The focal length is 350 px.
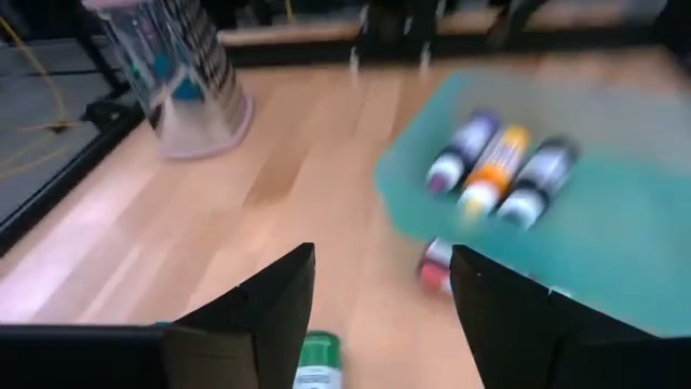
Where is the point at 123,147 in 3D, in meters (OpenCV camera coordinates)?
(-0.316, -0.071, 0.487)

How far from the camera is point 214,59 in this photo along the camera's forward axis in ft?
1.372

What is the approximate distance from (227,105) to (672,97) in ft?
1.707

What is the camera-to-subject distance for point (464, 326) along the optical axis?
3.71 inches

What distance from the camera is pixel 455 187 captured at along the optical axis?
0.326 metres

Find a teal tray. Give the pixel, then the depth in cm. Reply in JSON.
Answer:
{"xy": [605, 259], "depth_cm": 26.9}

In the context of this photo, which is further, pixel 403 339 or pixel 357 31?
pixel 357 31

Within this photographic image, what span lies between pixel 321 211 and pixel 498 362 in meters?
0.280

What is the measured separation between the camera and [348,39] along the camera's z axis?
592 mm

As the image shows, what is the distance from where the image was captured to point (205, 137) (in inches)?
17.07

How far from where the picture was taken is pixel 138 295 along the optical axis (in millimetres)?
309

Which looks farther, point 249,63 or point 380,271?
point 249,63

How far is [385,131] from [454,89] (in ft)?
0.301

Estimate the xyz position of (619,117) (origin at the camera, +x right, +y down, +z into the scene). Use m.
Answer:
(0.299, -0.089, 0.382)

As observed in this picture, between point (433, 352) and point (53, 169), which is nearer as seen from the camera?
point (433, 352)

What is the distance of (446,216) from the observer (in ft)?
0.881

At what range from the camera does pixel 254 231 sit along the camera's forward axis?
34.4cm

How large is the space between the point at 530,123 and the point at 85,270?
19.40 inches
